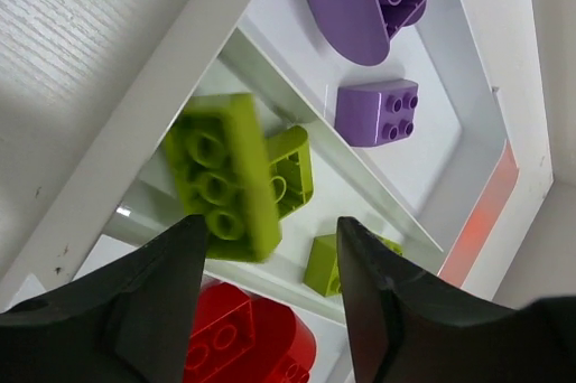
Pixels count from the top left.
Q1. Is the purple brick seen at (x=374, y=112) right of the gripper or left of it?
A1. Right

Q2. side-to-side offset of the lime green brick seen at (x=213, y=146) from fingertips
A2. Left 2.2 cm

